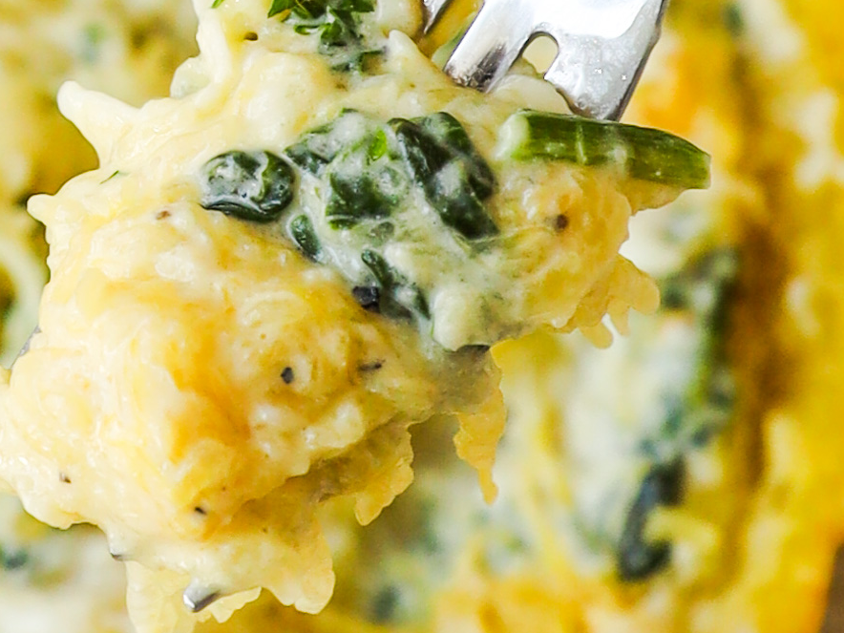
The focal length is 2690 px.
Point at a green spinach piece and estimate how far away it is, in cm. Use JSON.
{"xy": [608, 148], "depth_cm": 17.0}
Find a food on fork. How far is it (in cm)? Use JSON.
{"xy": [300, 280], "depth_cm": 16.7}
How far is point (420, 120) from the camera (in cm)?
16.8
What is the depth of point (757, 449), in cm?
20.6
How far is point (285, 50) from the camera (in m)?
0.17
